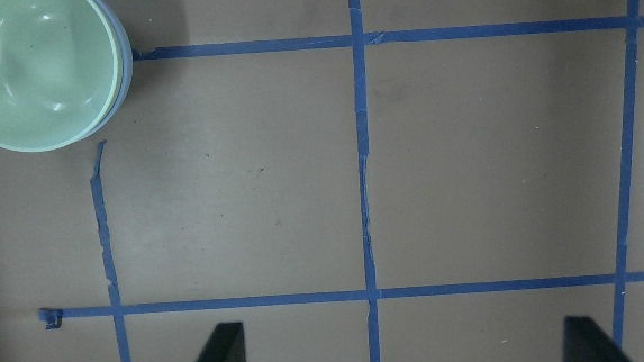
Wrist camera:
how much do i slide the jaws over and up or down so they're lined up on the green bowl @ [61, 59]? 10.6 in left / 4.0 in up
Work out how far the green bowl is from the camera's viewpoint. about 17.4 in
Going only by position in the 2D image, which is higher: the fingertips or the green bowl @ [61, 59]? the green bowl @ [61, 59]
